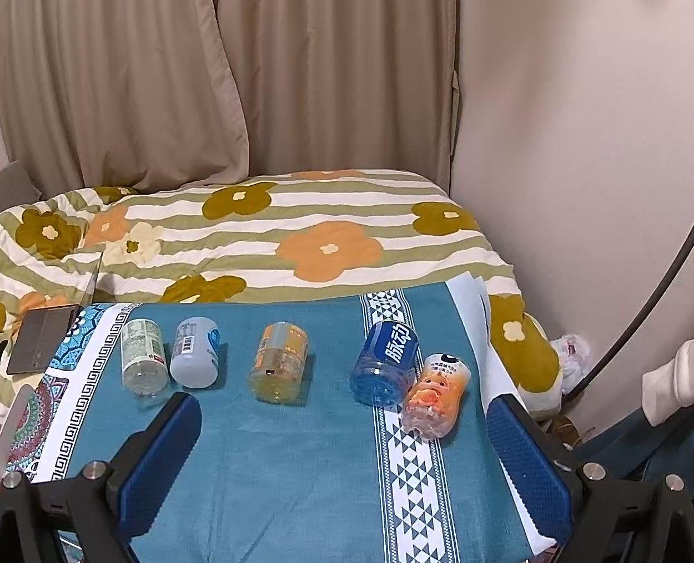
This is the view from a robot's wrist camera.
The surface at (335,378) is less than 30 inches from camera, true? Yes.
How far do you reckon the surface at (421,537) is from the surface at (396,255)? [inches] Around 29.0 inches.
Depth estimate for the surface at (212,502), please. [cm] Around 27.8 centimetres.
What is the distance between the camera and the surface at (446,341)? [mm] Around 452 millimetres.
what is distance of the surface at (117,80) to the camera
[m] Around 1.046 metres.
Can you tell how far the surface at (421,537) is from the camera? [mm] Around 254 millimetres.
